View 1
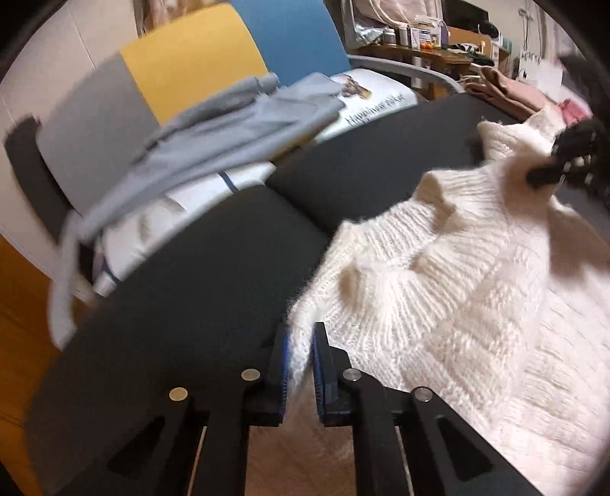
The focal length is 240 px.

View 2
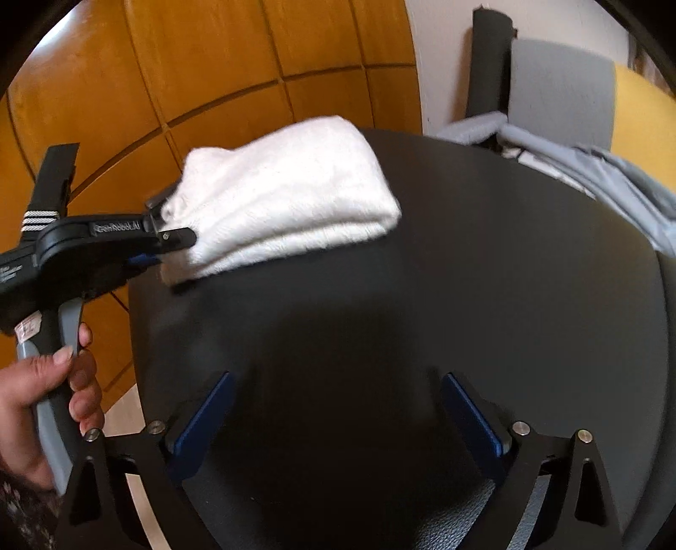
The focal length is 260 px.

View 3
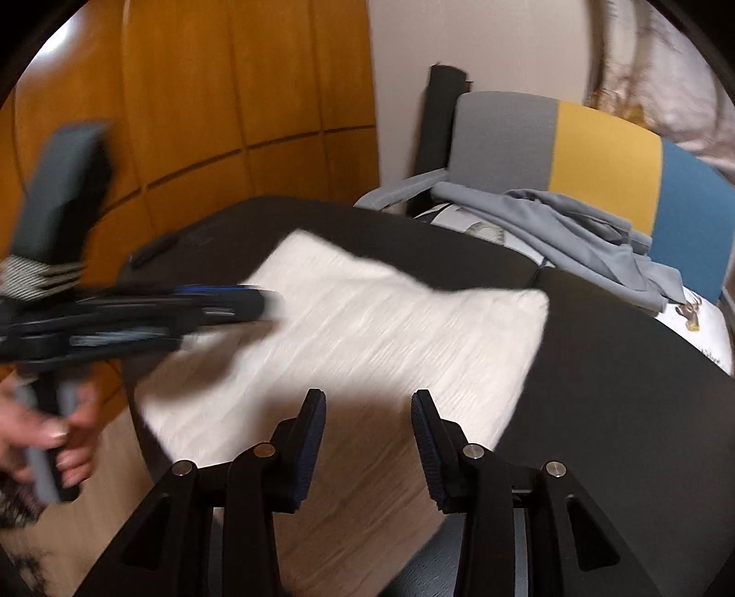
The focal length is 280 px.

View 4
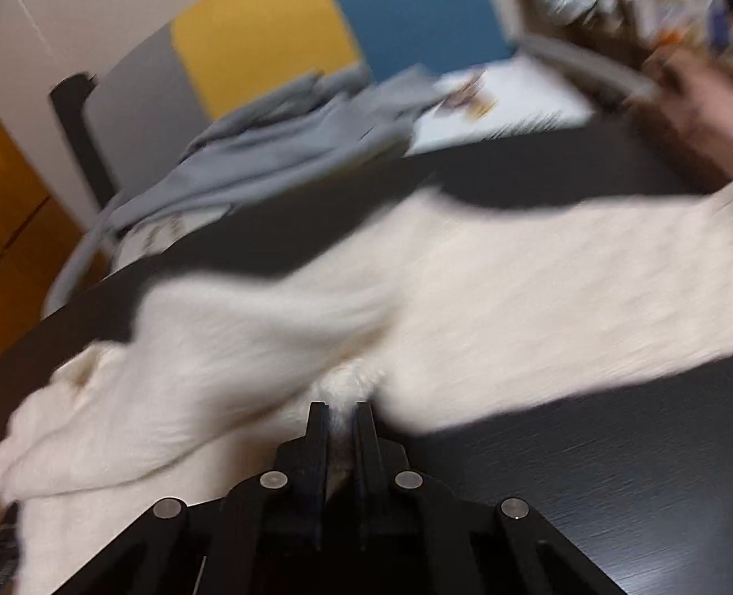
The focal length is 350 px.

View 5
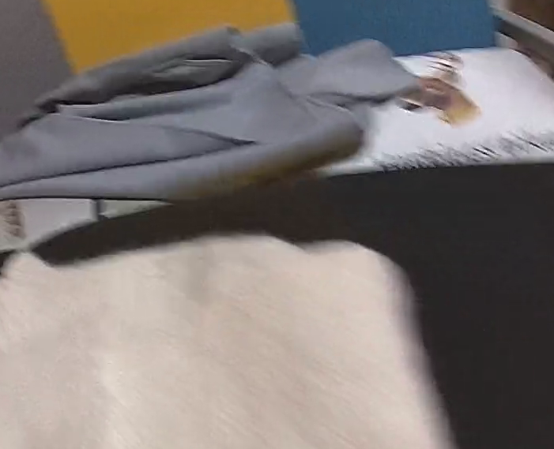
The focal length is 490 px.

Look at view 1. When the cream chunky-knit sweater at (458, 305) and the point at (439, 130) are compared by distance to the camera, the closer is the cream chunky-knit sweater at (458, 305).
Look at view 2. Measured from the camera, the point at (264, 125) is 0.64 metres away.
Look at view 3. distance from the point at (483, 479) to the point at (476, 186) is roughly 0.98 metres
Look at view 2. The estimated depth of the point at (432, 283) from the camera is 0.19 metres.
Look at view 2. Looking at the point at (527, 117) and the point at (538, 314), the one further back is the point at (527, 117).
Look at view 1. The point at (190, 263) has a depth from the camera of 0.20 metres.
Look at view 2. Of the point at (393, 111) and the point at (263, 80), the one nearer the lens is the point at (263, 80).
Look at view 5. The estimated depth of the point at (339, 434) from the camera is 0.18 metres.
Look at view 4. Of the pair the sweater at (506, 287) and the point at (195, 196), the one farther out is the point at (195, 196).
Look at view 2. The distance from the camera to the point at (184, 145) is 0.51 metres.
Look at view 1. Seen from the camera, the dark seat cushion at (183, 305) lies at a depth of 0.18 metres.
